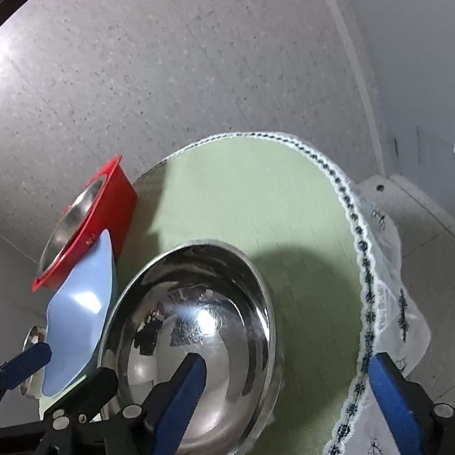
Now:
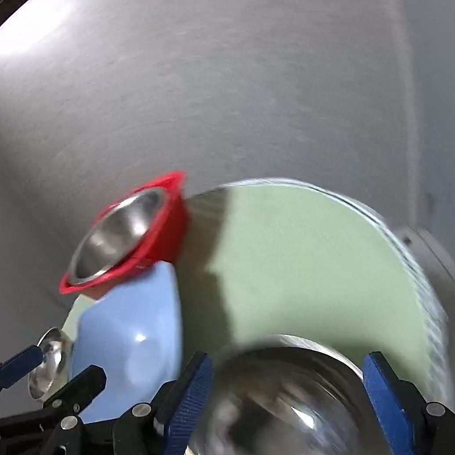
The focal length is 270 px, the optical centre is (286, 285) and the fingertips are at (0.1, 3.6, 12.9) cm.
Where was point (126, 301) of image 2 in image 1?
[80, 278]
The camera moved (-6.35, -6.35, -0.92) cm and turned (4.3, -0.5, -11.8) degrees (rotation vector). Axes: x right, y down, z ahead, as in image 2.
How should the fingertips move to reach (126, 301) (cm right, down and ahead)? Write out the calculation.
In image 1: (80, 278)
Lens distortion: too large to triangulate
Depth ~ 29.4 cm
Right of the camera ~ -20.1 cm
Down from the camera ~ 2.0 cm
Offset = (right, down, depth) - fingertips = (-20.1, 2.0, 29.4) - (0.1, 3.6, 12.9) = (-20.2, -1.6, 16.5) cm
Between the fingers? no
